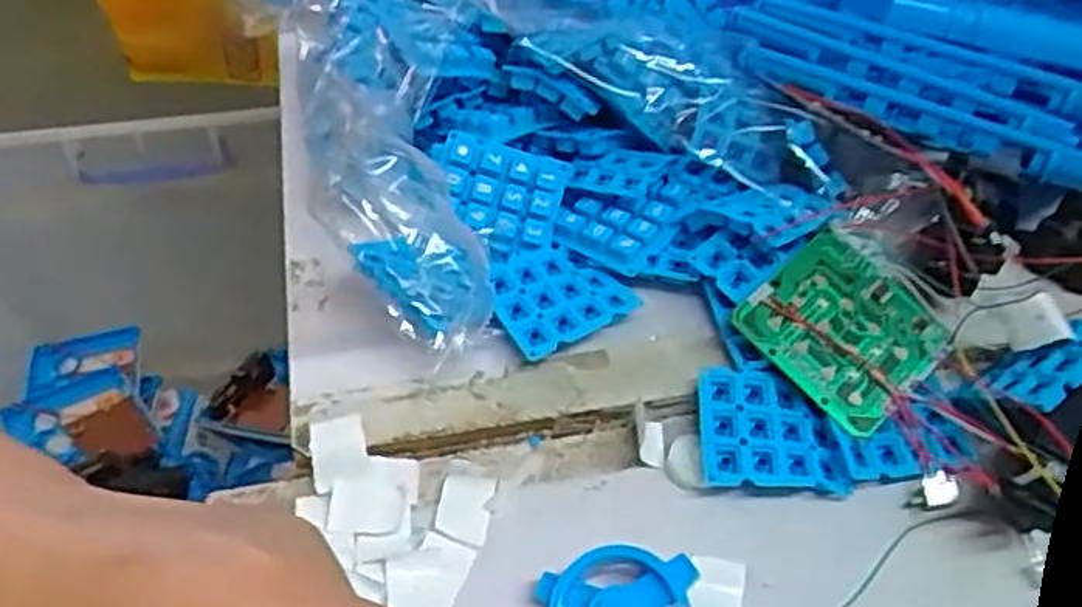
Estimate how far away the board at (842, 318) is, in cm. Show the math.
Edges: (779, 266), (909, 388)
Physical span ≈ 7.4 cm
Apparent span = √((909 - 779)² + (388 - 266)²) = 178 px
Focal length ≈ 900 px
Distance from the camera = focal length × physical span / apparent span = 900 × 7.4 / 178 = 37.4 cm
